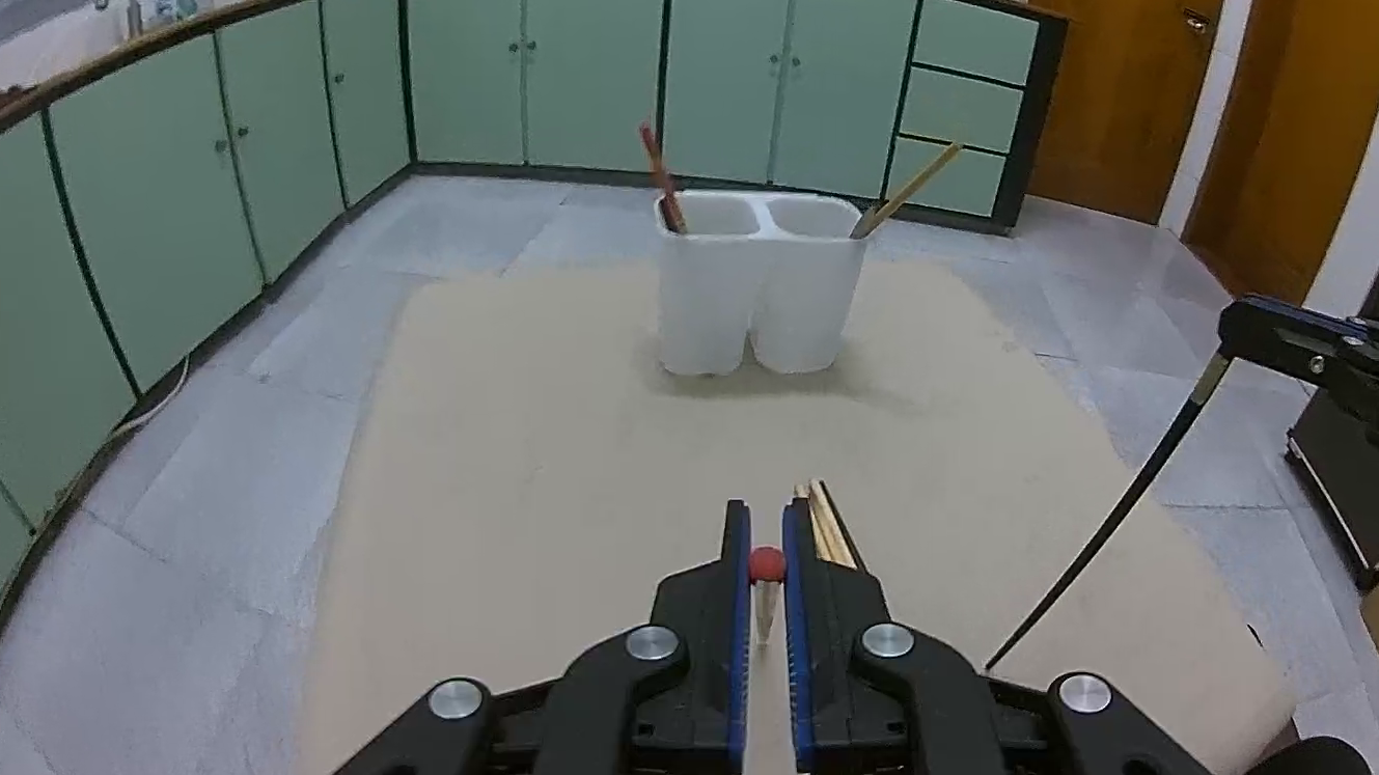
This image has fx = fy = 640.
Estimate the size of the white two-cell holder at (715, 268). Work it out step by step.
Actual span ≈ 13.6 cm
Opposite edges: (712, 192), (721, 374)
Apparent span = √((721 - 712)² + (374 - 192)²) = 182 px
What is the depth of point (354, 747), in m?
0.219
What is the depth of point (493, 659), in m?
0.280
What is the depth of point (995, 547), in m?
0.377
